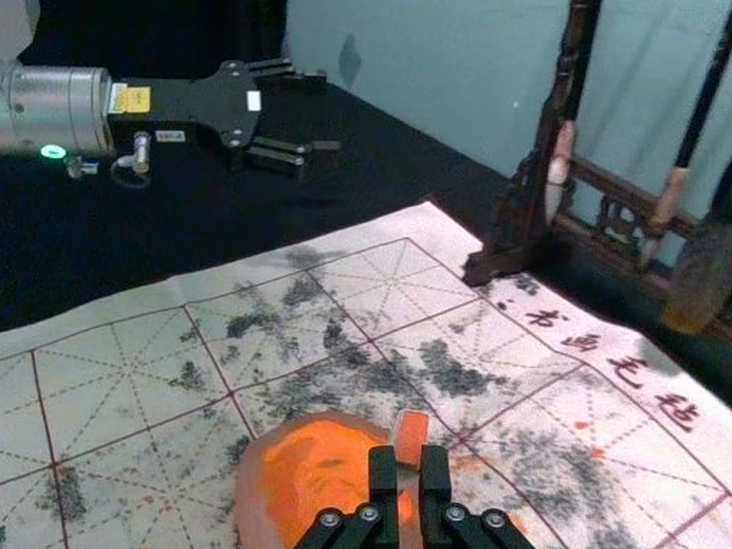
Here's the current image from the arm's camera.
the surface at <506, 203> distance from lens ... 40.4 cm
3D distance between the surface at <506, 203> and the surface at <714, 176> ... 15.5 cm
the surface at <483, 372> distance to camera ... 35.6 cm
